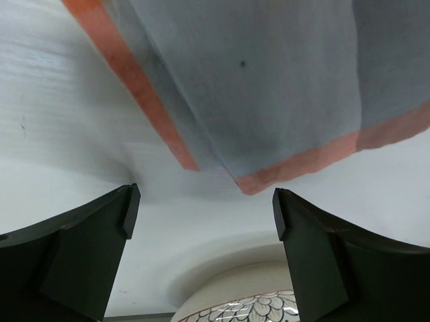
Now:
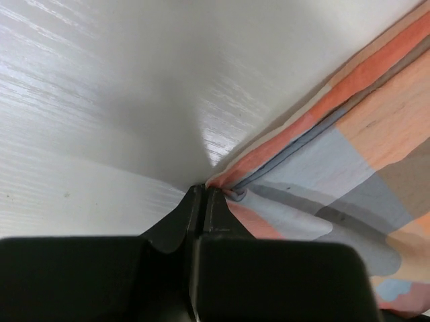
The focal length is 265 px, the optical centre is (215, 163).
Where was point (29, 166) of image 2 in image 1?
out of view
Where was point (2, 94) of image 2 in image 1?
out of view
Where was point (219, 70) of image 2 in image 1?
out of view
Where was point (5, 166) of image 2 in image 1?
out of view
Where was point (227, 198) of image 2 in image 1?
moved
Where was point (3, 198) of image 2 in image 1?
out of view
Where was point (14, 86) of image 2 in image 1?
out of view
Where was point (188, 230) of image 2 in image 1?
on the gripper
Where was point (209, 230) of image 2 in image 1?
on the gripper
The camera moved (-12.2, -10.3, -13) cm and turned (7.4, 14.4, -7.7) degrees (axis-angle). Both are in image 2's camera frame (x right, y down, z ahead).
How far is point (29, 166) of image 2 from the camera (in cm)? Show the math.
Match in image 1: out of view, so can't triangulate
Estimated depth ≈ 11.6 cm
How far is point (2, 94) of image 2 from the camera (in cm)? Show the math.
Match in image 1: out of view, so can't triangulate
Estimated depth ≈ 9.5 cm
